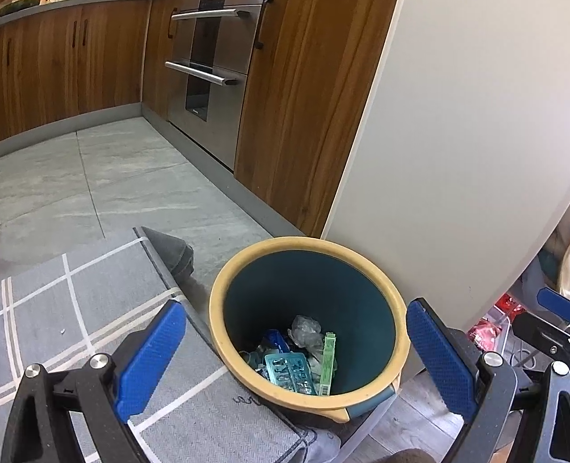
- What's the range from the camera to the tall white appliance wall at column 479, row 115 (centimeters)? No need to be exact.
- 24 centimeters
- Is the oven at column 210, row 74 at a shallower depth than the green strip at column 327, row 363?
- nope
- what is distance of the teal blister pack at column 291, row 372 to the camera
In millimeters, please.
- 381 millimeters
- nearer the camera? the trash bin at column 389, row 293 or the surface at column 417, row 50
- the surface at column 417, row 50
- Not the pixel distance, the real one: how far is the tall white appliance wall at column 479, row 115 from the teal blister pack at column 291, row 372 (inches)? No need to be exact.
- 17 inches
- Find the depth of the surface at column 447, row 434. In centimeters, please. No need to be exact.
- 40 centimeters
